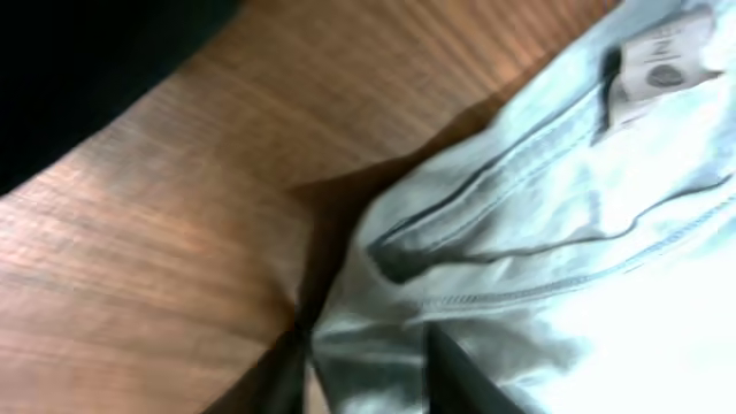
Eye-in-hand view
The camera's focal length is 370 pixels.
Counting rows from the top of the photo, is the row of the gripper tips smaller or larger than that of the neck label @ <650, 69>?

larger

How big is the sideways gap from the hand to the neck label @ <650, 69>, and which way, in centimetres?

6.1 right

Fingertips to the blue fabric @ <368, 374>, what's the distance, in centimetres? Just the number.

1.4

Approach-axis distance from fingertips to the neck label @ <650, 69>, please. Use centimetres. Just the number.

1.3

